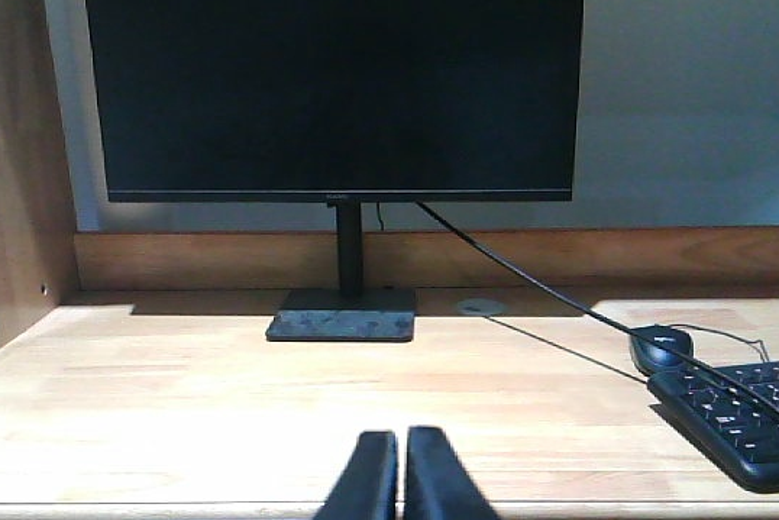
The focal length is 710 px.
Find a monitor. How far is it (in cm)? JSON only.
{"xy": [335, 86], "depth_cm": 82.8}
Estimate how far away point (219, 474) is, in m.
0.58
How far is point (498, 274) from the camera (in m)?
1.03
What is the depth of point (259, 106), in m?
0.83
